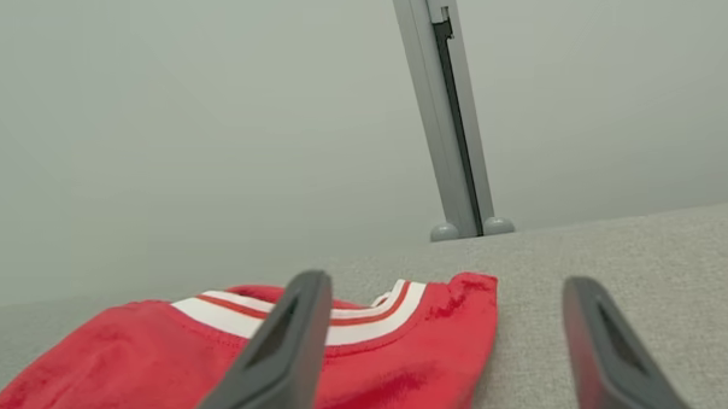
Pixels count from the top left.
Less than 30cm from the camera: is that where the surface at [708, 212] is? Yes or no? no
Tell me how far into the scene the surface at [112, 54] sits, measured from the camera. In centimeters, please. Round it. about 79cm
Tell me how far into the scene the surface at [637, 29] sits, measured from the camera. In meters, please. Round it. about 0.61m
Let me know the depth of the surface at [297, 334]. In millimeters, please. about 90mm
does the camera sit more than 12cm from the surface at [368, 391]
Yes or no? yes
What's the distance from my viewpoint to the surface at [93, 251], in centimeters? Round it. about 94cm
